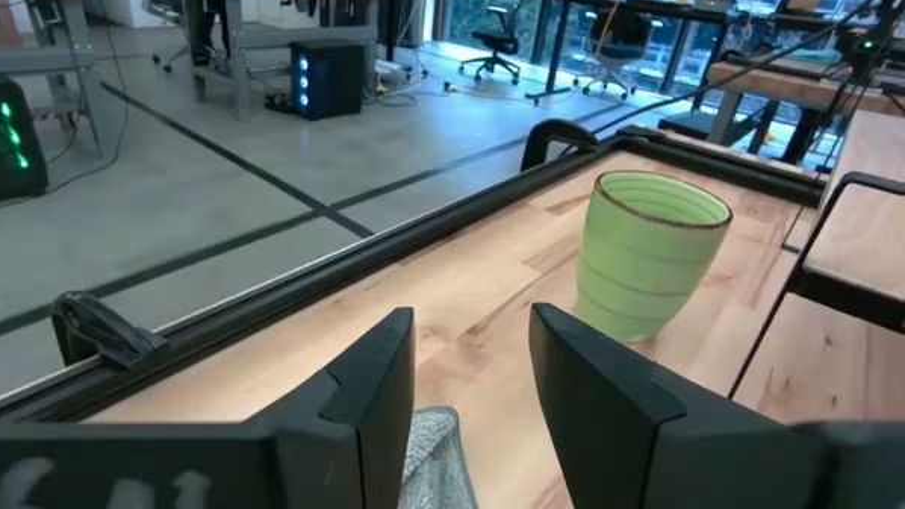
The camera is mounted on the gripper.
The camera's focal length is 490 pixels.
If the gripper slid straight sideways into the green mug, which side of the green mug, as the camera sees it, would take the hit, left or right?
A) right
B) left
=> B) left
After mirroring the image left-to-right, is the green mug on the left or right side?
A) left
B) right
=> A) left
